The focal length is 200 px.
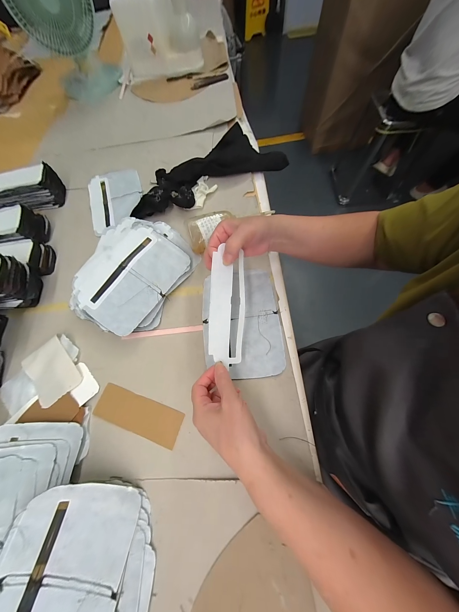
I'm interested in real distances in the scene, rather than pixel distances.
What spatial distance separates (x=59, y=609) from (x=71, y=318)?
0.372 m

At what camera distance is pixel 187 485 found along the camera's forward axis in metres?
0.280

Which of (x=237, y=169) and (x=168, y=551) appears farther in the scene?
(x=237, y=169)

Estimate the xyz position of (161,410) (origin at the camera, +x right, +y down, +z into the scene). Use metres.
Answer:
(-0.110, 0.167, 0.321)

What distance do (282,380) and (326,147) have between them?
1854 mm

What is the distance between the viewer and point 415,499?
19.1cm

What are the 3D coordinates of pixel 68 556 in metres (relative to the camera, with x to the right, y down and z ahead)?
(-0.193, 0.301, 0.241)

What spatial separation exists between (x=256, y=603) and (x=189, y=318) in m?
0.361

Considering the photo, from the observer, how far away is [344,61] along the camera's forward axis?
1.096 m

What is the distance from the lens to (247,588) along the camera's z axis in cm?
23.5

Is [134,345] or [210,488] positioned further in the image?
[134,345]

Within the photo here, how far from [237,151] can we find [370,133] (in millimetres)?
1649

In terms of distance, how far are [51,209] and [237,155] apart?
1.528 ft

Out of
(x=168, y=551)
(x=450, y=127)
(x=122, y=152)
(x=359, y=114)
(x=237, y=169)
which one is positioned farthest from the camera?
(x=359, y=114)

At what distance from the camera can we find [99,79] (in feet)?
2.076

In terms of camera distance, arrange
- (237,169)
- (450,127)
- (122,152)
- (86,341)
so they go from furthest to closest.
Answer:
(450,127) → (122,152) → (237,169) → (86,341)

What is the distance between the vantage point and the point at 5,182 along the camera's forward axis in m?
0.444

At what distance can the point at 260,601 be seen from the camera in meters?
0.230

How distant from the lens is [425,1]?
98.3 centimetres

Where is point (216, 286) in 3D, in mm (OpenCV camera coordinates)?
(-19, -28, 288)

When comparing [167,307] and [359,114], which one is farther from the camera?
[359,114]

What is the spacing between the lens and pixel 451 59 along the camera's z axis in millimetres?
773

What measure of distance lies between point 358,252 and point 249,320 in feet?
0.716
